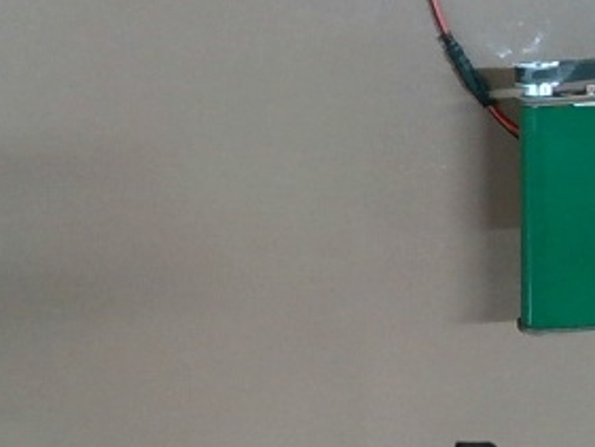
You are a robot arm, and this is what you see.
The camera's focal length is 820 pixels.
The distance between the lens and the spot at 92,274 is 60.5 cm.
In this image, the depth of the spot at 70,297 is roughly 60.9 cm.
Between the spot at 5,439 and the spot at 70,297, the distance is 12.9 cm.
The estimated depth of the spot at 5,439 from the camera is 63.9 cm.
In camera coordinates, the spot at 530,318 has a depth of 55.6 cm.
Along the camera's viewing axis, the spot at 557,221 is 53.7 cm out.
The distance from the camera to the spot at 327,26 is 56.2 cm.
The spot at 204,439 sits 64.6 cm from the camera.
